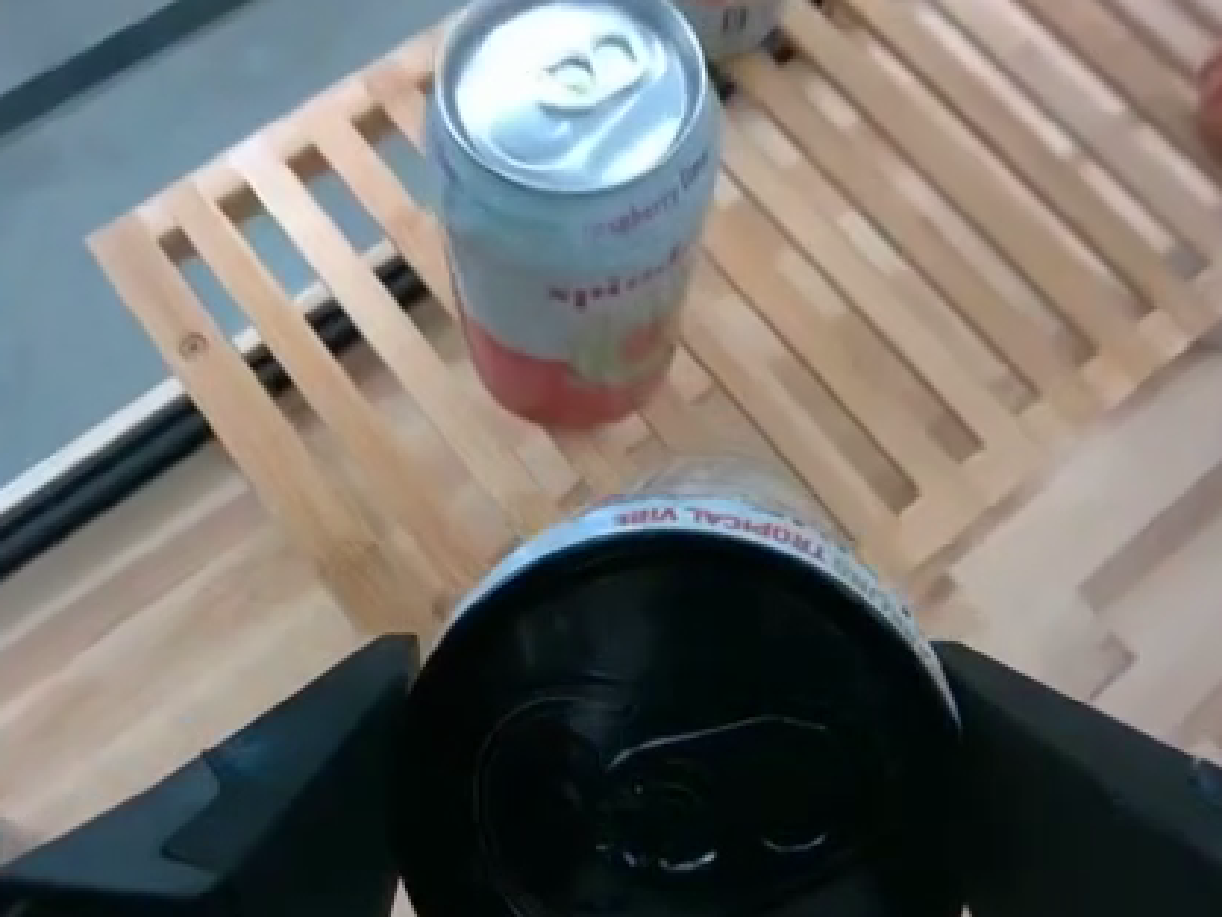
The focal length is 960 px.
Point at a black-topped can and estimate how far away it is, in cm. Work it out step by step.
Position in the image: (674, 765)
Opposite edges: (403, 746), (956, 746)
Span in the image = 956 - 403 = 553 px
Physical span ≈ 5.3 cm
Distance = focal length * physical span / span in the image = 960 * 5.3 / 553 = 9.2 cm
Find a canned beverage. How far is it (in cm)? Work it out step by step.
Position in the image: (577, 136)
Opposite edges: (442, 201), (709, 201)
Span in the image = 709 - 442 = 267 px
Physical span ≈ 5.6 cm
Distance = focal length * physical span / span in the image = 960 * 5.6 / 267 = 20.1 cm
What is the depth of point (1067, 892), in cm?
7.6
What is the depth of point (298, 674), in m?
0.44
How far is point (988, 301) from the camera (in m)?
0.31
